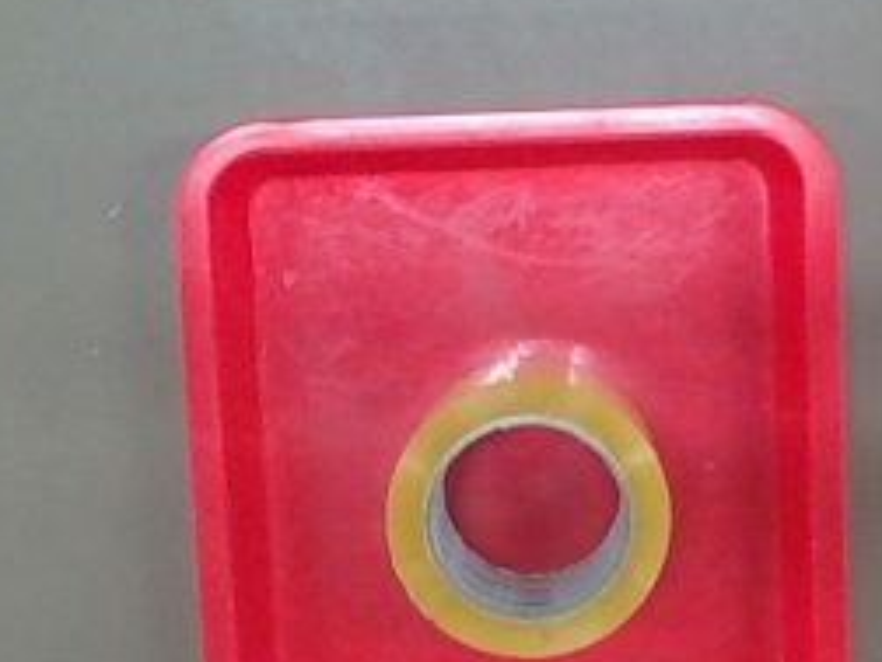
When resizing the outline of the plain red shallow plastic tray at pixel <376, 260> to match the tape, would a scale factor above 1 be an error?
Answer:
yes
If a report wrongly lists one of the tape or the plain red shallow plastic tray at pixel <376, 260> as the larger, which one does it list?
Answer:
the tape
